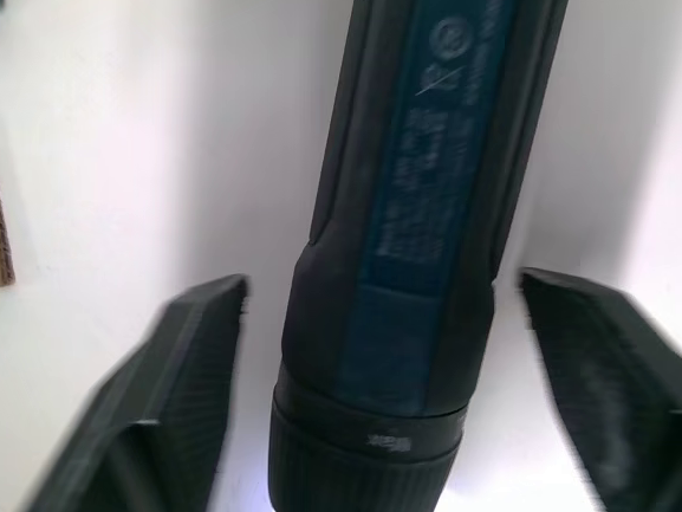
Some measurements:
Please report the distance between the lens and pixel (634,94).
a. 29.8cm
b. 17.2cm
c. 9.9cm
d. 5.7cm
c
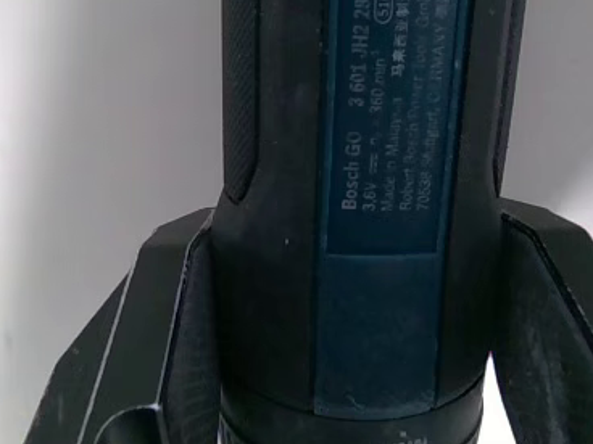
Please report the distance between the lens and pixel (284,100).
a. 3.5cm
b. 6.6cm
b
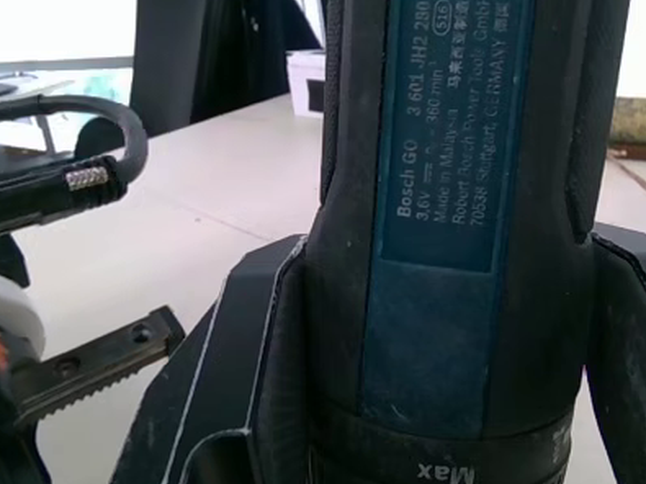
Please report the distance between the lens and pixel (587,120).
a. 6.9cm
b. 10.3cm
a
